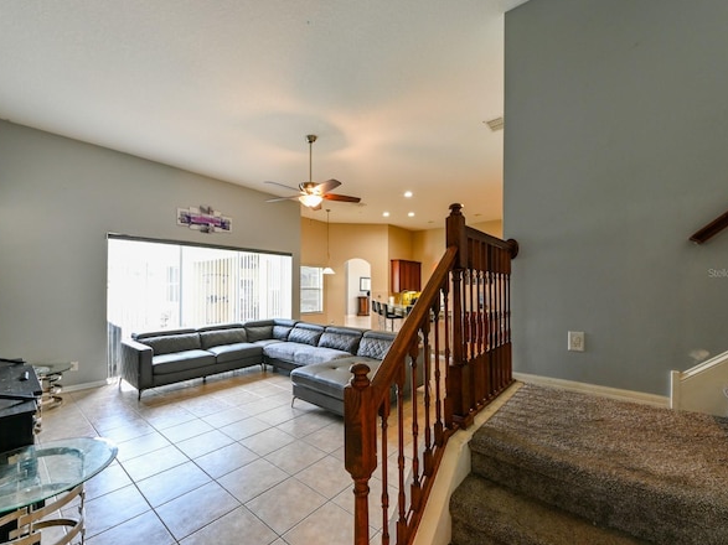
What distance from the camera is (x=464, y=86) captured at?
3.09m

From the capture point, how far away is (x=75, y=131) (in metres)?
3.92

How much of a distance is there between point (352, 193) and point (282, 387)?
4143 mm

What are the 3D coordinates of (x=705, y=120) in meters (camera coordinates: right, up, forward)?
(1.70, 0.76, 1.64)

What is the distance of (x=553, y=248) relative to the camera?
1.99 m

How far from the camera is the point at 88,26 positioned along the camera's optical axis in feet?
7.56

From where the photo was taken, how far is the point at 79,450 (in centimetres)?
157

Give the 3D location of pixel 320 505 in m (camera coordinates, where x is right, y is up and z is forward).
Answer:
(-0.28, -1.47, 2.02)

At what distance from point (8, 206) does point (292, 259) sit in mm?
4206

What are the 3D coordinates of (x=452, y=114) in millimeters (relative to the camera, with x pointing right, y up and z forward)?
(980, 1766, 3608)

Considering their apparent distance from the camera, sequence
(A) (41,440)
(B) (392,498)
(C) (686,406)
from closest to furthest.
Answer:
(C) (686,406) → (B) (392,498) → (A) (41,440)

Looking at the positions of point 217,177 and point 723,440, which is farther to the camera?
point 217,177

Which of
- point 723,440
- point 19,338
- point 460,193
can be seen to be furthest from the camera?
point 460,193

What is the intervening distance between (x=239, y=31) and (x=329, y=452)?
335 centimetres

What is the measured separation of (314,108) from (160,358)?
12.0 feet

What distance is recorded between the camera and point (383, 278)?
972 centimetres

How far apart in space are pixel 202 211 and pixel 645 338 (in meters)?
5.84

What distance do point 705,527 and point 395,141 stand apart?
13.9 feet

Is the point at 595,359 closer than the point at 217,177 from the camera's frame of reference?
Yes

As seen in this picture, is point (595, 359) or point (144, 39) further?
point (144, 39)

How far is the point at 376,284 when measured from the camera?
9657 millimetres

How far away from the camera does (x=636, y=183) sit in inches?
69.9

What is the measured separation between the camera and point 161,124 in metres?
3.74
